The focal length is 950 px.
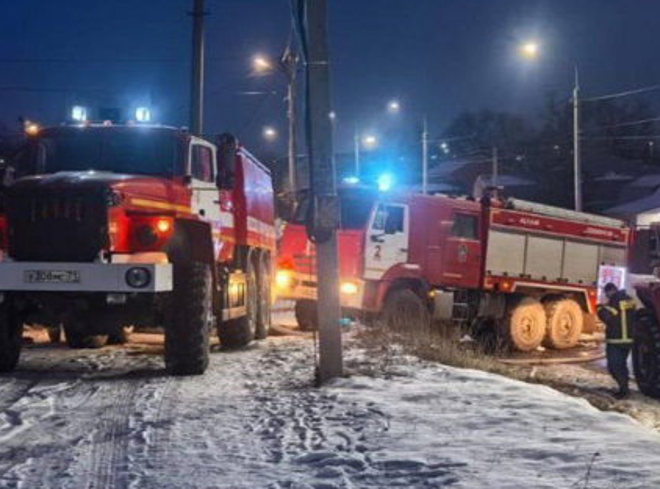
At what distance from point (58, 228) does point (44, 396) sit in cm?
185

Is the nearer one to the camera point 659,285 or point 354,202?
point 659,285

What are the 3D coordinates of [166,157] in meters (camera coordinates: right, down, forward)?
(-1.99, -1.07, 11.63)

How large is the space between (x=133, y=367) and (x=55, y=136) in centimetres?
301

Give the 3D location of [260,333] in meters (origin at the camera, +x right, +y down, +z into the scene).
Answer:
(-1.14, 1.47, 15.71)

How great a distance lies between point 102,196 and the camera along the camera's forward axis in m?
10.2

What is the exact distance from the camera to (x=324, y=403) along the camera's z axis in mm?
8853

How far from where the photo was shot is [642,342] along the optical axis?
14750 millimetres

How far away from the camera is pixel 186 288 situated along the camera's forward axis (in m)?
10.7

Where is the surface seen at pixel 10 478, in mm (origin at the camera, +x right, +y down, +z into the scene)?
(-2106, 1545, 6384)

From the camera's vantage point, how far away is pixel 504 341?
19.6 metres

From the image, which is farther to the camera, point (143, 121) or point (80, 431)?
point (143, 121)

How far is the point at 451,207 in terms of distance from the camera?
61.2 feet

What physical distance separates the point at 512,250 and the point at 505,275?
0.56m

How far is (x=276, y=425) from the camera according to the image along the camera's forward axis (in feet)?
26.1

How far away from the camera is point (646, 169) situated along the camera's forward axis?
72692mm

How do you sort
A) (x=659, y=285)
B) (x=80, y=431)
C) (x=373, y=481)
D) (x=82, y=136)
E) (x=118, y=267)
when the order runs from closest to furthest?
(x=373, y=481), (x=80, y=431), (x=118, y=267), (x=82, y=136), (x=659, y=285)

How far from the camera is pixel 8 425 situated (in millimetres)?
8061

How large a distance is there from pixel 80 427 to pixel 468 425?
321cm

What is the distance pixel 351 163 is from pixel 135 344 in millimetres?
63378

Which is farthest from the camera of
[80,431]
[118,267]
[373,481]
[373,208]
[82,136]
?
[373,208]

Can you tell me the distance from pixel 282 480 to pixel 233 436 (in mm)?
1378

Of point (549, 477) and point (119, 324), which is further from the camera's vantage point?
point (119, 324)
